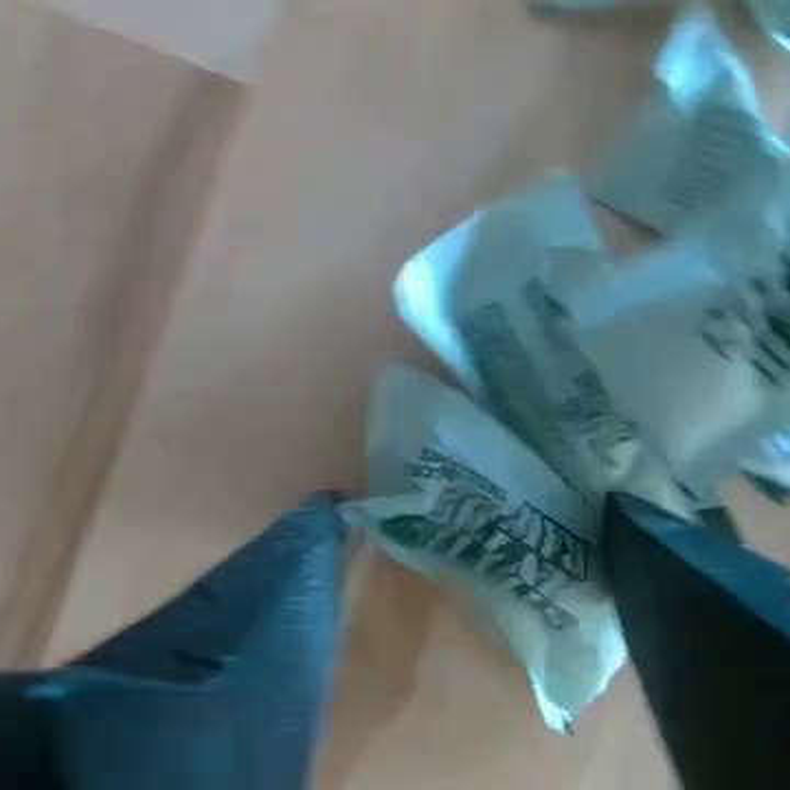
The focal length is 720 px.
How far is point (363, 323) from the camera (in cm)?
9.8
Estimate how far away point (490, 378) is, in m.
0.09
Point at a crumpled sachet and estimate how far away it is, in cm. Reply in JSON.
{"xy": [497, 556], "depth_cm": 9.3}
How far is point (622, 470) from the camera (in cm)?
9.4
